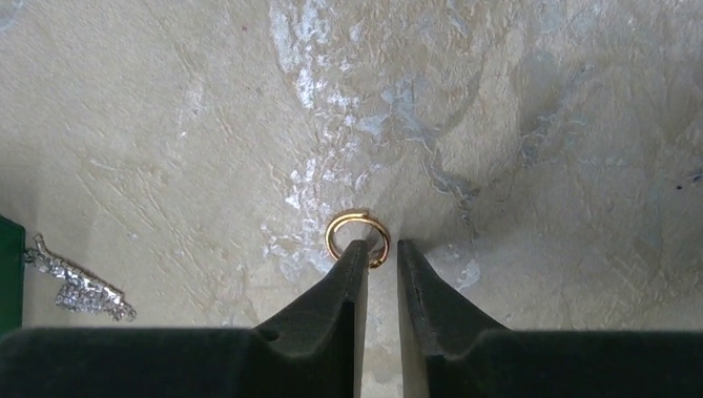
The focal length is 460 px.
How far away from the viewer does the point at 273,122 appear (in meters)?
0.141

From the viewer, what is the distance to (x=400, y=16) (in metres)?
0.117

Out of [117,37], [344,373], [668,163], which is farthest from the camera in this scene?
[117,37]

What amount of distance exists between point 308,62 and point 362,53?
16mm

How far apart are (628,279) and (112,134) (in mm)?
174

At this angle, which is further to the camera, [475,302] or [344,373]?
[475,302]

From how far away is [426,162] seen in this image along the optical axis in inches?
5.29

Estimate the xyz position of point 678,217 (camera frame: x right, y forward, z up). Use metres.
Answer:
(0.093, 0.122, -0.005)

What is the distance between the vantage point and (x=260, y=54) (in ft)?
0.433

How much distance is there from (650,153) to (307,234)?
0.351 ft

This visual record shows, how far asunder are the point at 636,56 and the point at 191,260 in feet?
0.523

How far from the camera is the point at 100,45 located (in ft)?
0.472

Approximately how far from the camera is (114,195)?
0.564 ft

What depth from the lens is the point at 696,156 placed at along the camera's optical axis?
11.4cm

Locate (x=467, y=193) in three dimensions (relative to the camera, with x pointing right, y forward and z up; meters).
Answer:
(0.035, 0.136, 0.002)

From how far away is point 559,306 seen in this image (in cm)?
14.6

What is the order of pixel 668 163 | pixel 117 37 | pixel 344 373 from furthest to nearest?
pixel 117 37, pixel 668 163, pixel 344 373

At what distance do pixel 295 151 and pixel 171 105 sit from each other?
0.042 m

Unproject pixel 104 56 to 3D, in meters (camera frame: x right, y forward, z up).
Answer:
(-0.075, 0.145, 0.044)

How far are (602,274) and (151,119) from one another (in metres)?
0.152

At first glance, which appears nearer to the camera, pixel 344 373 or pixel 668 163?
pixel 344 373

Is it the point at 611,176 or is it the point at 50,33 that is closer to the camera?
the point at 611,176

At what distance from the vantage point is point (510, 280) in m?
0.146
